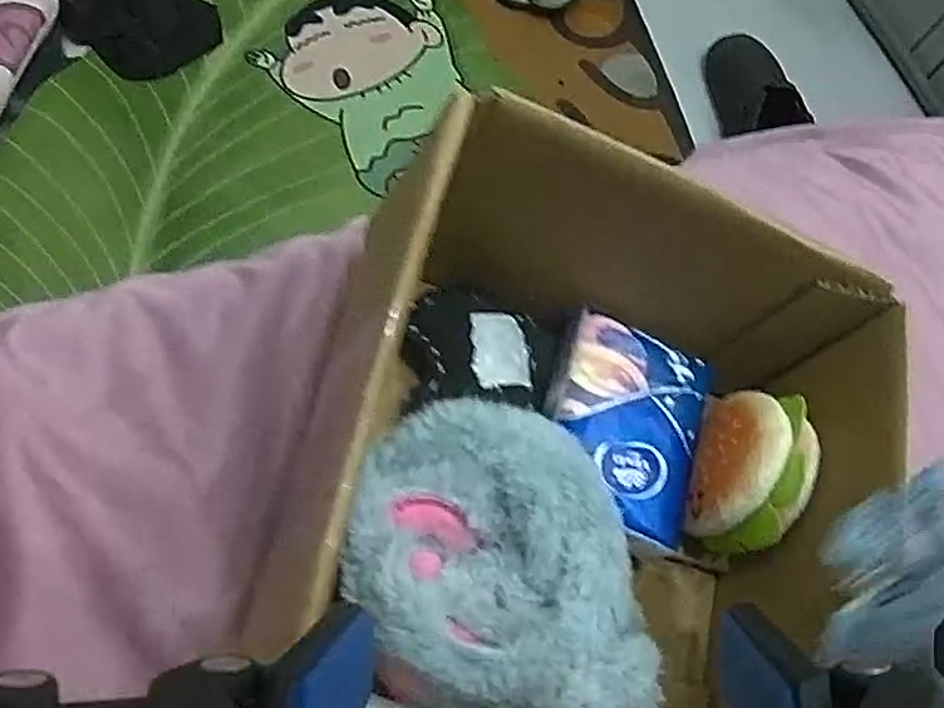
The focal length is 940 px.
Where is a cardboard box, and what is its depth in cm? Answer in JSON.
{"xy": [527, 206], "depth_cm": 27.5}
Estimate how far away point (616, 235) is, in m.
0.280
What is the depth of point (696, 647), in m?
0.303
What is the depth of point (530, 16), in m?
1.070
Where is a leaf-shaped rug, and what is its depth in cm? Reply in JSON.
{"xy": [283, 132], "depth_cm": 86.6}
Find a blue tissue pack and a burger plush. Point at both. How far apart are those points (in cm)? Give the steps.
Blue tissue pack: pixel (624, 393), depth ≈ 29.9 cm
Burger plush: pixel (757, 461), depth ≈ 27.8 cm
Difference in the image plane ≈ 4.4 cm
Depth difference = 29.9 - 27.8 = 2.1 cm
Distance = √(difference in the image plane² + depth difference²) = √(4.4² + 2.1²) = 4.9 cm
